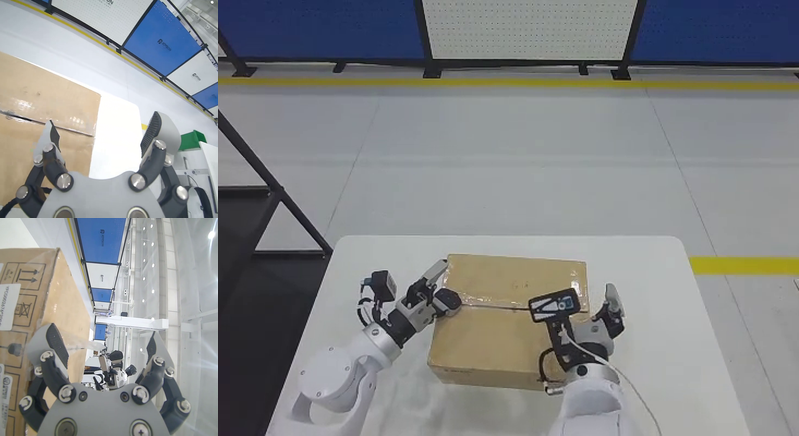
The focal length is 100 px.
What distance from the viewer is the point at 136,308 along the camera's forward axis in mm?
6993

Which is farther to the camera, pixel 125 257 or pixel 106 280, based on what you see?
pixel 125 257

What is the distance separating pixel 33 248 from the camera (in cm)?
9.9

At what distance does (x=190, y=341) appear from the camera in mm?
4532

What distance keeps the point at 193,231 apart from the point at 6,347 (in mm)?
7001

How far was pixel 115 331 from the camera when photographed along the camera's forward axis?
7.188 metres

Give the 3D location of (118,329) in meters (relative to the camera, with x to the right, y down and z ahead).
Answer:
(0.675, 0.157, 7.237)

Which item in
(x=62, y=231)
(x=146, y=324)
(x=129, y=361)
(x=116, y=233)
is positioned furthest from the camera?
(x=129, y=361)

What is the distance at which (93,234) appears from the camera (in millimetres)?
2004

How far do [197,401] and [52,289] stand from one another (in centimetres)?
595.5

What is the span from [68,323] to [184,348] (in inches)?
236.72

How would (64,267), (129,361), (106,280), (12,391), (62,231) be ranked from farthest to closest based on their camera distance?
(129,361), (106,280), (62,231), (64,267), (12,391)

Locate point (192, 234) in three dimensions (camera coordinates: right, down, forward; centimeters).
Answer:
(379.5, -419.5, 405.4)

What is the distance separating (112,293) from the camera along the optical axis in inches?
174.90

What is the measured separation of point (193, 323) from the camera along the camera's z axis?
14.478 feet

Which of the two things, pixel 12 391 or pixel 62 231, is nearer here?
pixel 12 391

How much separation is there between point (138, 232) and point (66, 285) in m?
9.782

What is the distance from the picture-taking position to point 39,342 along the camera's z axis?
78 millimetres

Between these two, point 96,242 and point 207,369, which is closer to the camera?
point 96,242

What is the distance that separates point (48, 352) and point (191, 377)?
5889mm

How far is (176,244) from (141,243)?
2817 millimetres

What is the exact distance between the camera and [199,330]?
13.576ft

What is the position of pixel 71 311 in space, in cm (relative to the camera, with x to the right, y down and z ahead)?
(-6.4, -2.8, 16.5)
